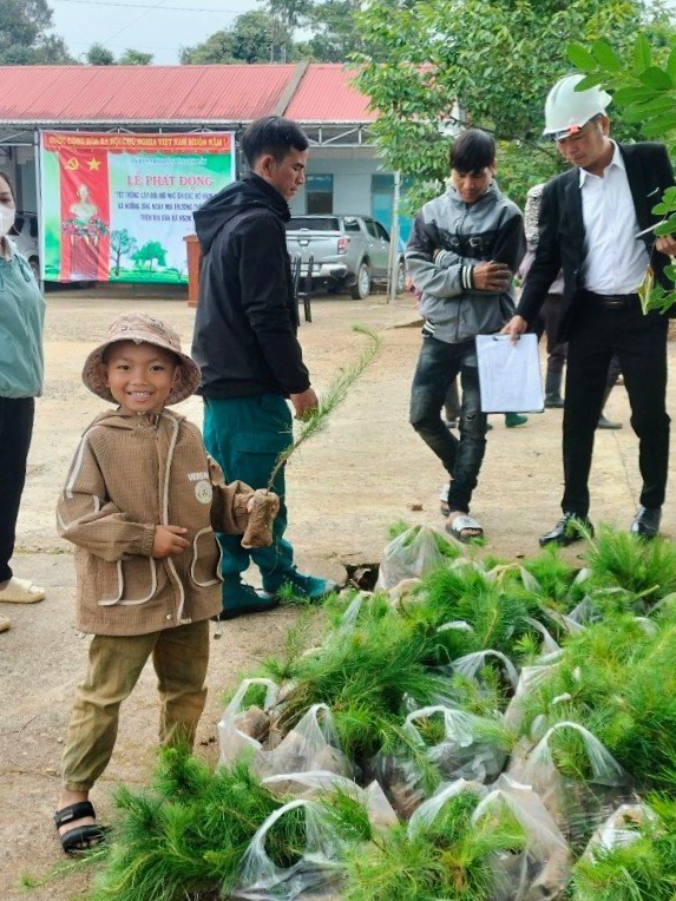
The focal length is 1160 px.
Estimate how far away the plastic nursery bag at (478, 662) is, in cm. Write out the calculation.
Edge pixels: (450, 663), (518, 680)
Physical size ~ 19.6 cm
Apparent size = sqrt((518 - 450)**2 + (680 - 663)**2) = 70 px
Depth = focal length * physical size / apparent size = 1160 * 19.6 / 70 = 324.8 cm
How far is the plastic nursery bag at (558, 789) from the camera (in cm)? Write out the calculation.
Edge pixels: (539, 739), (609, 816)
Physical size ~ 23.3 cm
Apparent size = sqrt((609 - 539)**2 + (816 - 739)**2) = 104 px
Depth = focal length * physical size / apparent size = 1160 * 23.3 / 104 = 259.9 cm
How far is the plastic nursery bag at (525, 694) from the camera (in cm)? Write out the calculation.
Edge pixels: (550, 662), (511, 730)
Physical size ~ 20.0 cm
Apparent size = sqrt((550 - 511)**2 + (730 - 662)**2) = 78 px
Depth = focal length * physical size / apparent size = 1160 * 20.0 / 78 = 297.4 cm
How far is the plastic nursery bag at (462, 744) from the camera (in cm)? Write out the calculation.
Edge pixels: (403, 727), (508, 753)
Physical size ~ 26.4 cm
Apparent size = sqrt((508 - 403)**2 + (753 - 727)**2) = 108 px
Depth = focal length * physical size / apparent size = 1160 * 26.4 / 108 = 283.6 cm
